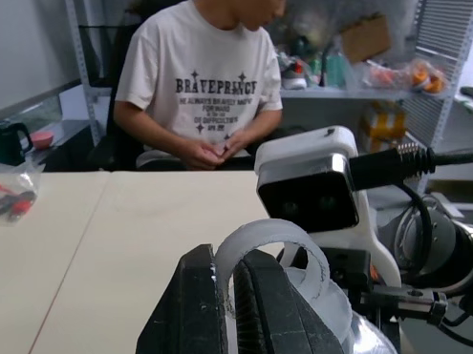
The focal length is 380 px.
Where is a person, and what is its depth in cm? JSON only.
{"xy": [202, 84], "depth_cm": 101.0}
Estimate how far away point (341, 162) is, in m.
0.161
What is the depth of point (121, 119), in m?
1.024
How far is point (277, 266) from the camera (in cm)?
8.4
